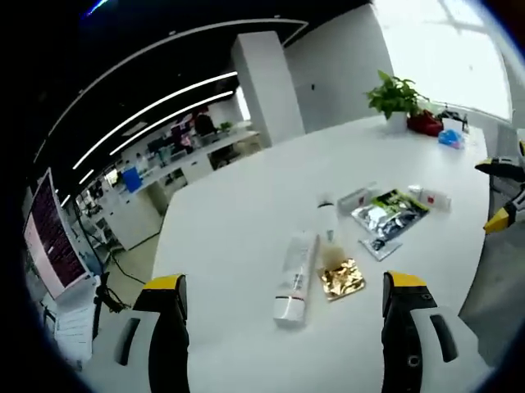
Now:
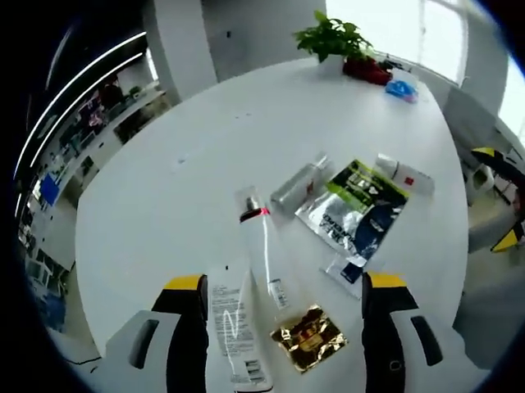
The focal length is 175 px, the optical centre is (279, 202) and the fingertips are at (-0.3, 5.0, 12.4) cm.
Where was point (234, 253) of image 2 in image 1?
[309, 227]
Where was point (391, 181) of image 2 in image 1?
[418, 201]
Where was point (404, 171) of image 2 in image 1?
[427, 193]
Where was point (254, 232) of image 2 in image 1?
[325, 214]
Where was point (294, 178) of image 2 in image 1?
[352, 193]
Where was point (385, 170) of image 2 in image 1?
[414, 194]
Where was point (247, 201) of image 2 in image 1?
[324, 199]
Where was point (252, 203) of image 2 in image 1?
[326, 200]
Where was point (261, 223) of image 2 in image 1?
[329, 209]
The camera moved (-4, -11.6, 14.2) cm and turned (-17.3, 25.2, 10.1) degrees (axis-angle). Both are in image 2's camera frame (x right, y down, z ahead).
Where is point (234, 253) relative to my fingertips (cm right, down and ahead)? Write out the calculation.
In image 1: (309, 227)
Lens distortion: small
Corrected for the turn = (309, 227) rotated by (17.3, -25.2, -10.1) degrees = (230, 174)
Parallax in y = 174 - 253 = -79 px
Pixels from centre = 174 - 202 = -28 px
Depth = (focal length · move down - pixels from centre · move ahead) / parallax = (175 · (-11.6) - (-28) · 14.2) / (-79) = (-2030 - (-397.6)) / (-79) = -1632.4 / (-79) = 20.7 cm
Right of the camera ≈ -5.7 cm
Down from the camera ≈ 6.4 cm
From the fingertips = (right, down, depth) - fingertips = (-5.7, 6.4, 20.7) - (-0.3, 5.0, 12.4) = (-5.4, 1.4, 8.3) cm
Between the fingers? no
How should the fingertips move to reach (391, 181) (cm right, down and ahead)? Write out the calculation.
In image 1: (418, 201)
Lens distortion: too large to triangulate
Estimated depth ≈ 25.0 cm
Right of the camera ≈ 18.9 cm
Down from the camera ≈ -3.5 cm
From the fingertips = (right, down, depth) - fingertips = (18.9, -3.5, 25.0) - (-0.3, 5.0, 12.4) = (19.2, -8.5, 12.6) cm
Between the fingers? no
